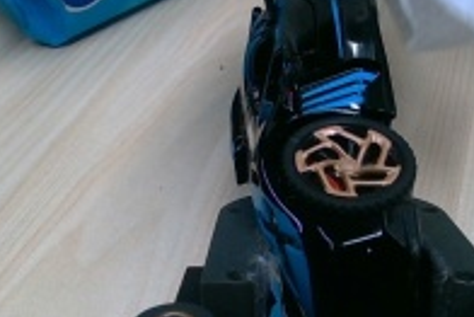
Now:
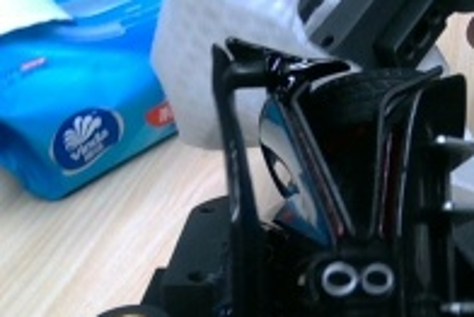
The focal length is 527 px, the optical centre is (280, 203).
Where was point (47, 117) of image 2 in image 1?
out of view
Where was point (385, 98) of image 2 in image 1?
moved
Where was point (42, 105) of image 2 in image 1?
out of view
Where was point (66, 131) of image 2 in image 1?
out of view
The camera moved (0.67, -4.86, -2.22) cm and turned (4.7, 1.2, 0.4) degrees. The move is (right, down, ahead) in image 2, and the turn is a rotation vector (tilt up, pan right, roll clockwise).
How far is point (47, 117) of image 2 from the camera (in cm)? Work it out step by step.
Same point in image 1: out of view, so can't triangulate
Estimated depth ≈ 23.0 cm
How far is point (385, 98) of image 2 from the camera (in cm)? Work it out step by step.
Same point in image 1: it moved, so can't triangulate
Estimated depth ≈ 7.2 cm
